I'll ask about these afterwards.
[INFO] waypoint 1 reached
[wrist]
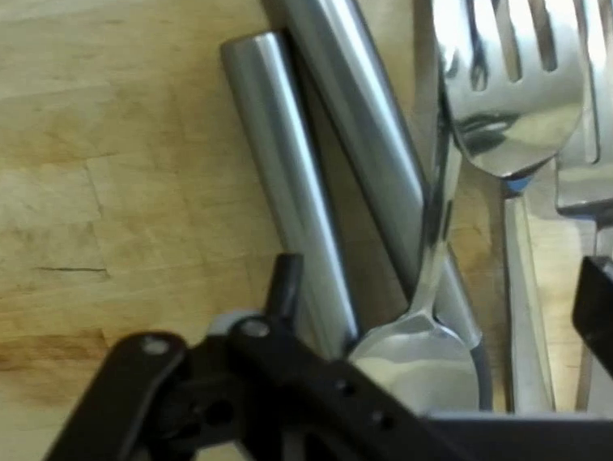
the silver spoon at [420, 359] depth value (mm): 199
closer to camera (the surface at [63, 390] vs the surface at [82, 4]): surface at [82, 4]
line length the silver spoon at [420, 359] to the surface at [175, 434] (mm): 106
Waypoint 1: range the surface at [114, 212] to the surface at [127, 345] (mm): 111
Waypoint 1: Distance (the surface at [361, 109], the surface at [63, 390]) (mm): 174
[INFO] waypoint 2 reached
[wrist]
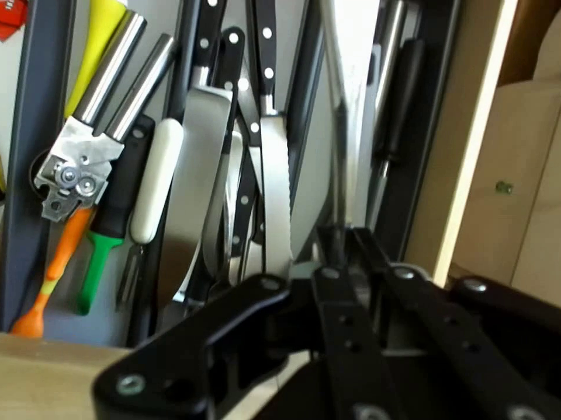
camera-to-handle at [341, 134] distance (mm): 161
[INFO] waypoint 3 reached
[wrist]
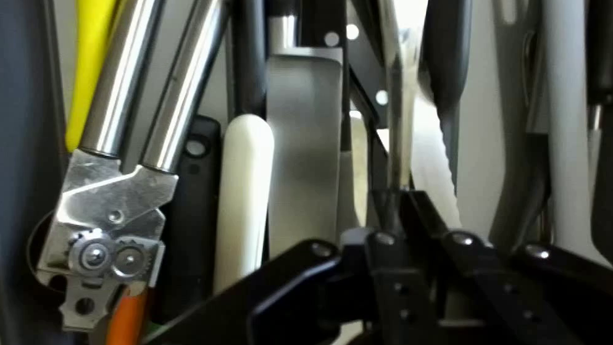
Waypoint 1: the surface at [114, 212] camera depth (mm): 214
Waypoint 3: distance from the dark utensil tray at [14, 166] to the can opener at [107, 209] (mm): 47
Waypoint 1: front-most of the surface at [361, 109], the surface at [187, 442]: surface at [187, 442]
